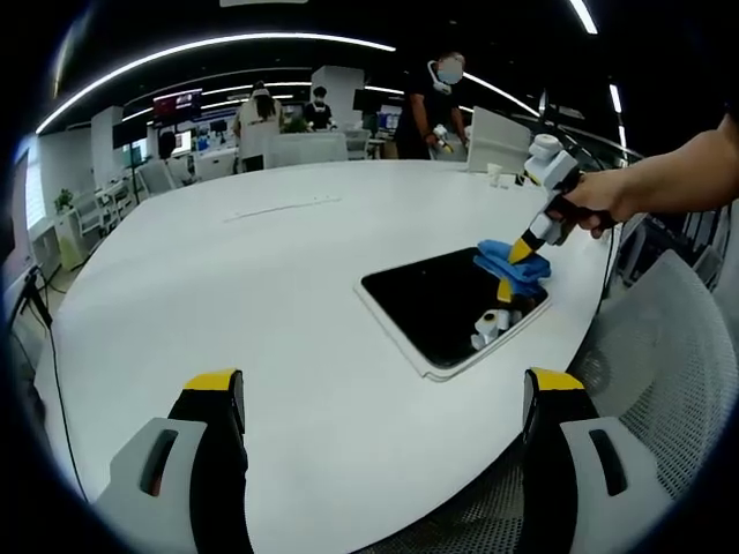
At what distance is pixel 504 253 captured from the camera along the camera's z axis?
34.4 cm

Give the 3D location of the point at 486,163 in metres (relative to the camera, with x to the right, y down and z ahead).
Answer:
(0.631, -0.642, 1.227)

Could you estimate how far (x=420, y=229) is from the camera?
1.586ft

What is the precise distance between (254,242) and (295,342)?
26.0cm

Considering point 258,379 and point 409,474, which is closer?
point 409,474

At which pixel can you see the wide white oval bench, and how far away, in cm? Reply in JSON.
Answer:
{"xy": [289, 300], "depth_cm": 28.2}

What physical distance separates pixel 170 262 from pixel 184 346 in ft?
0.81

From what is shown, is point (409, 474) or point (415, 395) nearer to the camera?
point (409, 474)

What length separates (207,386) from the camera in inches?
2.97

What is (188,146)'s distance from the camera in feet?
6.32

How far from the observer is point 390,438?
155 mm

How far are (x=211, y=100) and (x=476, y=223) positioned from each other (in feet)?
19.18

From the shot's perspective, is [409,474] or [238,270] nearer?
[409,474]

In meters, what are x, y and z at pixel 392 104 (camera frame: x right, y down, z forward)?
(0.291, -3.642, 4.368)

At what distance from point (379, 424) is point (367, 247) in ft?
0.94

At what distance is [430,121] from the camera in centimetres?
149.0

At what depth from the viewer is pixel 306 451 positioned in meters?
0.14

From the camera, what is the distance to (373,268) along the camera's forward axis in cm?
35.0
